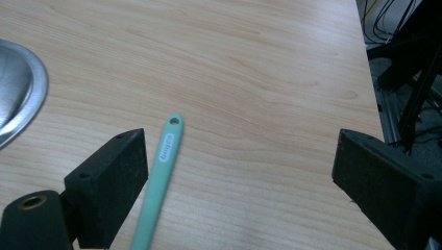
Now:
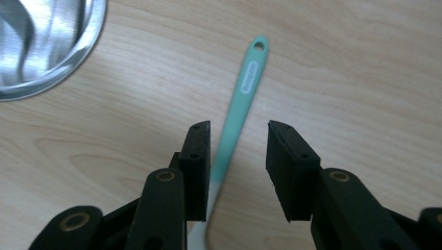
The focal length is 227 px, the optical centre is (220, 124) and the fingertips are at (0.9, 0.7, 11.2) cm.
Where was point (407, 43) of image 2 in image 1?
[308, 117]
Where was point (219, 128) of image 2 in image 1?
[141, 201]
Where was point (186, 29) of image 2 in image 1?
[120, 115]
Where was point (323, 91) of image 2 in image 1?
[250, 158]
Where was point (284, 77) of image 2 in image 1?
[212, 149]
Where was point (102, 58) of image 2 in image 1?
[27, 143]
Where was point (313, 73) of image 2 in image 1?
[238, 144]
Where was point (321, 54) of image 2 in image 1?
[243, 128]
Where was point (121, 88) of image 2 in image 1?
[41, 171]
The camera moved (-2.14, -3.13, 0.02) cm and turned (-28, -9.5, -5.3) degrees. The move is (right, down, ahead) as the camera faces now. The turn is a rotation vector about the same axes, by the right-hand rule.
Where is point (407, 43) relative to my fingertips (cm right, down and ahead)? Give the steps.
Match in image 1: (308, 117)
Lens distortion: small
Without the rotation = (308, 117) rotated by (28, 9.5, 5.3) degrees = (379, 0)
Shift in y = 0 - 43 = -43 px
Pixels from centre = 0 - 124 = -124 px
Depth = (focal length * move down - pixels from centre * move ahead) / shift = (227 * (-3.13) - (-124) * 0.02) / (-43) = (-710.51 - (-2.48)) / (-43) = -708.03 / (-43) = 16.5 cm
Right of the camera ≈ 13.7 cm
Down from the camera ≈ -6.0 cm
From the fingertips = (right, down, depth) - fingertips = (13.7, -6.0, 16.5) - (0.9, 0.7, 11.2) = (12.8, -6.7, 5.3) cm
Would the fingertips close on that exact spot? no
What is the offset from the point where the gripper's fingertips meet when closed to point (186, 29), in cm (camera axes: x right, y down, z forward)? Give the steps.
Match in image 1: (120, 115)
Lens distortion: small
Without the rotation = (120, 115) rotated by (28, 9.5, 5.3) degrees = (158, -13)
Shift in y = -13 - 29 = -42 px
Pixels from centre = -13 - 124 = -137 px
Depth = (focal length * move down - pixels from centre * move ahead) / shift = (227 * (-3.13) - (-137) * 0.02) / (-42) = (-710.51 - (-2.74)) / (-42) = -707.77 / (-42) = 16.9 cm
Right of the camera = (x - centre x) * depth / focal length = (186 - 220) * 16.9 / 227 = -2.5 cm
Down from the camera = (y - centre y) * depth / focal length = (29 - 124) * 16.9 / 227 = -7.1 cm
From the fingertips = (right, down, depth) - fingertips = (-2.5, -7.1, 16.9) - (0.9, 0.7, 11.2) = (-3.4, -7.8, 5.7) cm
Would the fingertips close on that exact spot? no
